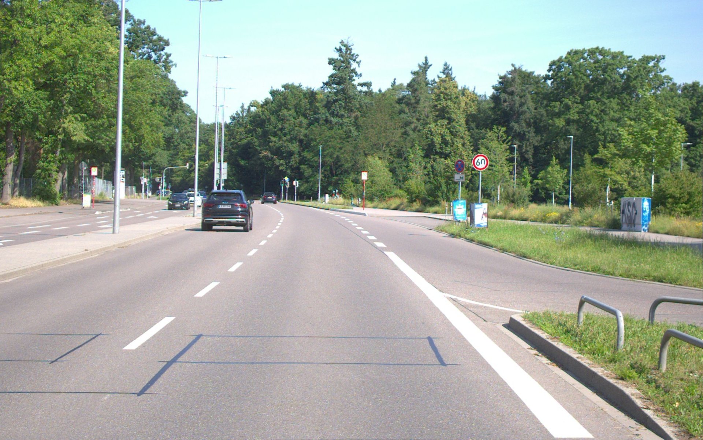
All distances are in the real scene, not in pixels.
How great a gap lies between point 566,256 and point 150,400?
72.8ft

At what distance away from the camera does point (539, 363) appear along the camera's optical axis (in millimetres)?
11516

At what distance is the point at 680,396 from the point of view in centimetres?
912

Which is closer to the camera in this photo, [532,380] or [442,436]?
[442,436]

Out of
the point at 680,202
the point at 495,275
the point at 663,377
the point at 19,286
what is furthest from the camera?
the point at 680,202

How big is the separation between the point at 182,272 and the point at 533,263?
30.6 feet

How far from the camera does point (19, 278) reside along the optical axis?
831 inches

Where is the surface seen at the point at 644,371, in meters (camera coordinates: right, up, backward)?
(2.41, -1.26, -10.22)

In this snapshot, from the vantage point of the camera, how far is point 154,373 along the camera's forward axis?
34.9ft

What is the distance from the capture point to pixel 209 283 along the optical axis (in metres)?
20.2

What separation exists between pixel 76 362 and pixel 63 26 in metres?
67.3

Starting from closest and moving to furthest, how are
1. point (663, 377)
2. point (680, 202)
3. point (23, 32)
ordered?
point (663, 377), point (680, 202), point (23, 32)

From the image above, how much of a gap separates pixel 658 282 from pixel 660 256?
11.0ft

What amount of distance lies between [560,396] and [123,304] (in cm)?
833

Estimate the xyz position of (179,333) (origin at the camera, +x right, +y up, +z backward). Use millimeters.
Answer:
(-1832, -1273, -13593)

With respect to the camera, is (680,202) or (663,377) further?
(680,202)

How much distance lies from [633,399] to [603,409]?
0.23 m

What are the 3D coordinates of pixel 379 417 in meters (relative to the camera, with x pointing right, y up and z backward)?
(0.21, -1.39, -8.69)

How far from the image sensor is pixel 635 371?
995cm

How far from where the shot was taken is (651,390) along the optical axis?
9249mm

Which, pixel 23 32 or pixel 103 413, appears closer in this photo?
pixel 103 413

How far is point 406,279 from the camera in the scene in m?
22.1

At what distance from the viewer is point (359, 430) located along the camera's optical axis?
8.26 m
